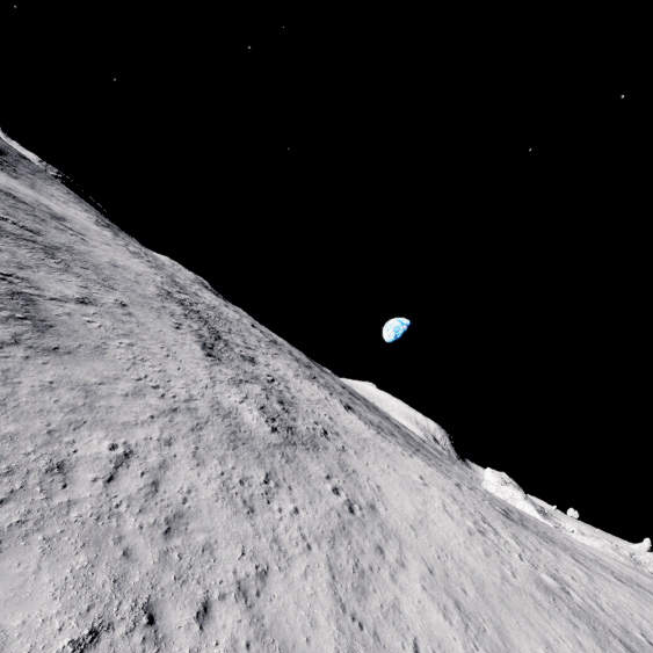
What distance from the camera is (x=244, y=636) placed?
24.1 feet

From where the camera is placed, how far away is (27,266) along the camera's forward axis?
65.5 ft

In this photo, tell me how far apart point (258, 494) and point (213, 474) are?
1614mm

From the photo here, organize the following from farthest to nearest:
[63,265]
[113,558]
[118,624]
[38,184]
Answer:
[38,184]
[63,265]
[113,558]
[118,624]

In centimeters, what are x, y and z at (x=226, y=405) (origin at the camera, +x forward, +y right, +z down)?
(1841, -487, 397)

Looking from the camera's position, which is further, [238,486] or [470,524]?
[470,524]

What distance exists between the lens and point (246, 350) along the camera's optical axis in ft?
118

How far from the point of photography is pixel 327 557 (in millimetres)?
11135

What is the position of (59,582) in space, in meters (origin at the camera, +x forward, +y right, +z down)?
(6.56, -4.66, 4.53)

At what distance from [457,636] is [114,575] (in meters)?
9.87

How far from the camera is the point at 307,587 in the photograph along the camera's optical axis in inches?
376

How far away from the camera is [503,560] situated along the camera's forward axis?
18.0 m

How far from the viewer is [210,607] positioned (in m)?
7.59

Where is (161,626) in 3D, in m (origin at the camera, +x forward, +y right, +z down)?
(6.75, -3.01, 5.55)

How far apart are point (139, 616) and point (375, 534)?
951 cm

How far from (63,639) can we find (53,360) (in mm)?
9707

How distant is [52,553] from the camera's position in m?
6.97

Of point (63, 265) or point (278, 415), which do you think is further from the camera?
point (63, 265)

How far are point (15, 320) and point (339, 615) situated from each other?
1471 centimetres

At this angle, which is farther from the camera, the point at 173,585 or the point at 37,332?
the point at 37,332

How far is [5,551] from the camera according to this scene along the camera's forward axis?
6.58 metres

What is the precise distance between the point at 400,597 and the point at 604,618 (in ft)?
45.3

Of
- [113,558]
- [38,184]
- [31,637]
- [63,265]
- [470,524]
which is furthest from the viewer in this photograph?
[38,184]
